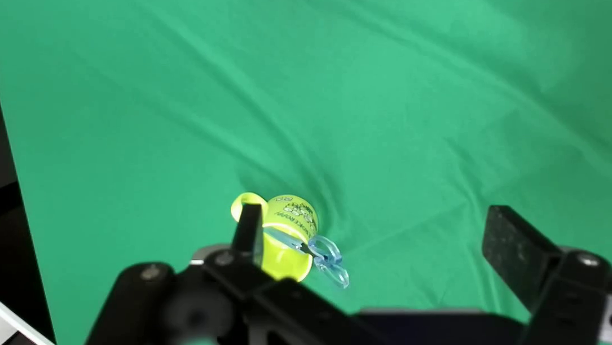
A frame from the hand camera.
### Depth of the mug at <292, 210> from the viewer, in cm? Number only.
52.3

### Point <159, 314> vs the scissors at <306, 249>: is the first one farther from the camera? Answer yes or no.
no

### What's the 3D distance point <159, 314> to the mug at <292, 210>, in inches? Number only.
16.7

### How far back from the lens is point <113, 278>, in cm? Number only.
64.8

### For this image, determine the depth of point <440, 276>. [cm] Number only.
57.1

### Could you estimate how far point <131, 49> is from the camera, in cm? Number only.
53.3

